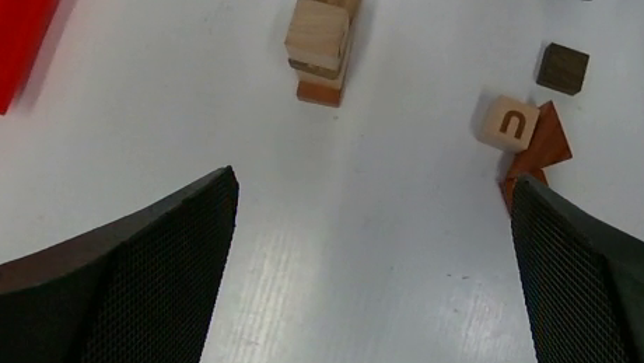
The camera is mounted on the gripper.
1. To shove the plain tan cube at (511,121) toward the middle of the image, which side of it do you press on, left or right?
right
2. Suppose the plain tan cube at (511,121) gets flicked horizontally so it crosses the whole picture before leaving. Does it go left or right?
left
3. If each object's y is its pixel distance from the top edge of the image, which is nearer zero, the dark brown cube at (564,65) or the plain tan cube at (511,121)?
the dark brown cube
